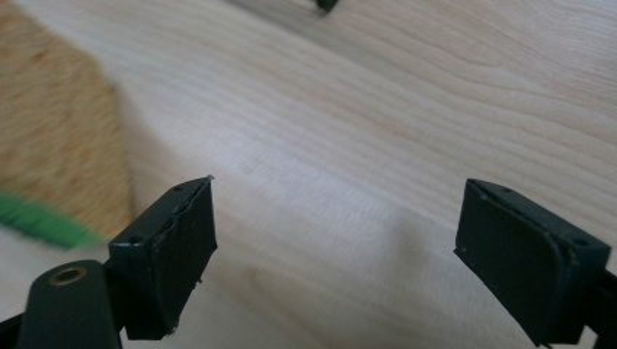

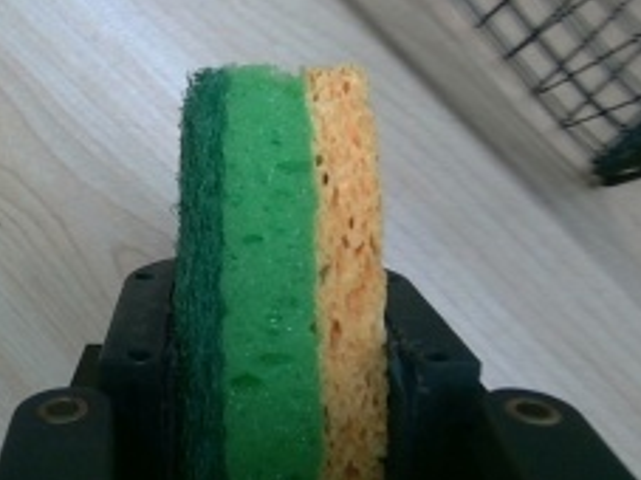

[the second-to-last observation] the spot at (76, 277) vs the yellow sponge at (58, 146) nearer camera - the spot at (76, 277)
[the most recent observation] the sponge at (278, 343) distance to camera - 7.2 centimetres
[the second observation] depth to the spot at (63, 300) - 17.7 centimetres
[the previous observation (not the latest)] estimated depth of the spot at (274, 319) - 11.7 centimetres
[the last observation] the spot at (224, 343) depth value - 7.1 centimetres
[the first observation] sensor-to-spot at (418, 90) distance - 14.2 centimetres
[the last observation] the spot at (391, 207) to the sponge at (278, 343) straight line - 12.6 centimetres
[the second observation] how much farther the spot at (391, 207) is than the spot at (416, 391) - 11.8 centimetres
